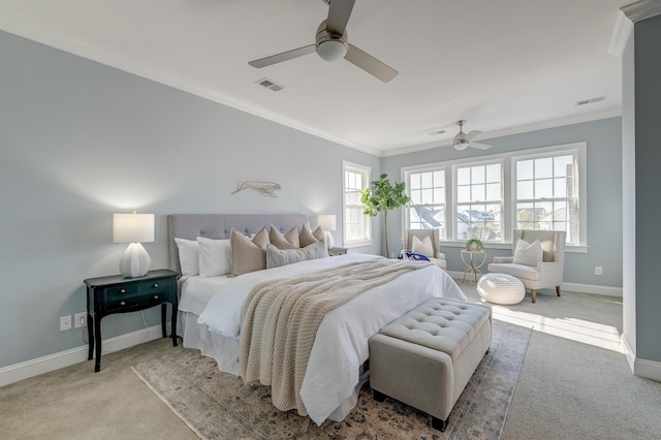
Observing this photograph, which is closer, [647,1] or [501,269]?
[647,1]

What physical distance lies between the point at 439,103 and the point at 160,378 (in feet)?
14.4

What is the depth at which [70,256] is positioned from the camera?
254 cm

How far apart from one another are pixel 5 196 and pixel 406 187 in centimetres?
615

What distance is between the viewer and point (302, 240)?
13.1ft

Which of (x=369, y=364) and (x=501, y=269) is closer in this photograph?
(x=369, y=364)

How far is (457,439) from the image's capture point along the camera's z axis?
164 centimetres

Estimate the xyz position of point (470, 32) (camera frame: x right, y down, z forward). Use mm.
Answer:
(1193, -1598, 2463)

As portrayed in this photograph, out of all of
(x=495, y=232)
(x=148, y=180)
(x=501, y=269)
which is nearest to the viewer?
(x=148, y=180)

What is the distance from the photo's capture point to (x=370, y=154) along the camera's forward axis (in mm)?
6598

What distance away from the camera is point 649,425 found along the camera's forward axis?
1.73 metres

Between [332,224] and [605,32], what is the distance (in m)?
3.80

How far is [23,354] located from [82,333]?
37 cm

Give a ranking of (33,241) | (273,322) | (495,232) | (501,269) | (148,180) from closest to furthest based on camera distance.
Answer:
(273,322) < (33,241) < (148,180) < (501,269) < (495,232)

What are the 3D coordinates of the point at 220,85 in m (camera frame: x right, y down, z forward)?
(-1.28, -1.57, 3.37)

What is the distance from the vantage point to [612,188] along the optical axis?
14.4 ft

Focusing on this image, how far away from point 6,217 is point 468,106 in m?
5.11

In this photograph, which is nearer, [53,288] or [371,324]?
[371,324]

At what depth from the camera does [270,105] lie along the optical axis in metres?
4.00

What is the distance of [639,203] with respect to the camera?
224 cm

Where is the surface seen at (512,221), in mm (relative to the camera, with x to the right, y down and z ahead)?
(3331, 28, 5277)

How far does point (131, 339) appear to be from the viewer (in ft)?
9.43

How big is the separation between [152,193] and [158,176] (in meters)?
0.20
